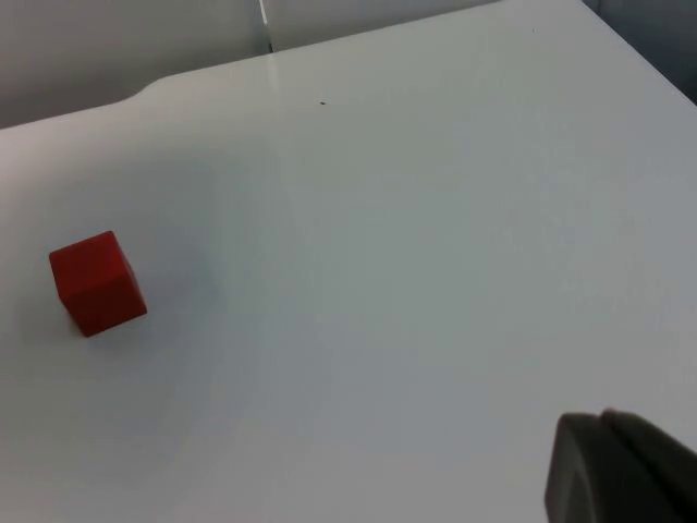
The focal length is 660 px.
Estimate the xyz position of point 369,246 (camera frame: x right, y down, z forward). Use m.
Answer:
(0.019, -0.028, 0.547)

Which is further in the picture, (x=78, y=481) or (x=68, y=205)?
(x=68, y=205)

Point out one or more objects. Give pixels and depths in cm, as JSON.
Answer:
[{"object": "cube", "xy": [98, 283], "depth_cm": 48.0}]

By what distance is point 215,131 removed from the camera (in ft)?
2.19

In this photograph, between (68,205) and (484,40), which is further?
(484,40)

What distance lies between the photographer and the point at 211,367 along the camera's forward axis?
482mm

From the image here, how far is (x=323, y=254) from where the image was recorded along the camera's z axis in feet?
1.79

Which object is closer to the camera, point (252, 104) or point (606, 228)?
point (606, 228)

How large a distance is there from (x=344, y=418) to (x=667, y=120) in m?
0.42

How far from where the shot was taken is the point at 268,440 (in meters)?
0.44

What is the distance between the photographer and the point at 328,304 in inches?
20.12

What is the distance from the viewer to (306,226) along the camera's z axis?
57.0 cm

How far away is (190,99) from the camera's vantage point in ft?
2.33

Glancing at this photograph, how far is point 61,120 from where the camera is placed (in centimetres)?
70.3

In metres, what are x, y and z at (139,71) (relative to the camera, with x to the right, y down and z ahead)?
(-0.235, -0.237, 0.759)

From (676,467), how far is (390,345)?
383 mm

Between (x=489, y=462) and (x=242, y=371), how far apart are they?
182mm

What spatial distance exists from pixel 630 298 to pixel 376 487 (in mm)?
235
